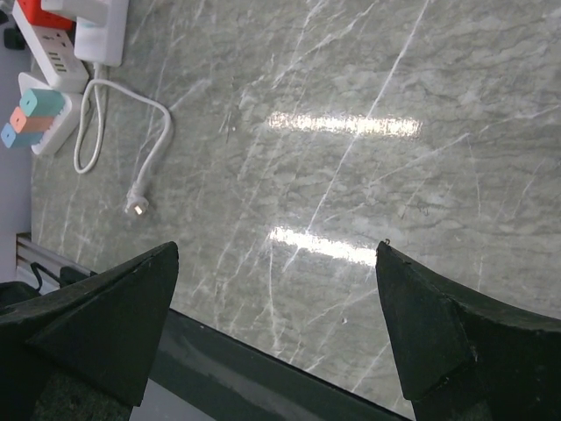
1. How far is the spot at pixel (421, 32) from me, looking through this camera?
I'd estimate 29.3 centimetres.
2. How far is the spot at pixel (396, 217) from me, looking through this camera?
I'd estimate 31.5 centimetres.
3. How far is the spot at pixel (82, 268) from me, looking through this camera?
I'd estimate 60.3 centimetres.
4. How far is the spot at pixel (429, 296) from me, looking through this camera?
I'd estimate 9.1 centimetres.
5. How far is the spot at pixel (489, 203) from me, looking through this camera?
I'd estimate 27.5 centimetres.
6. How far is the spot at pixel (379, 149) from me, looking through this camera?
I'd estimate 31.8 centimetres.
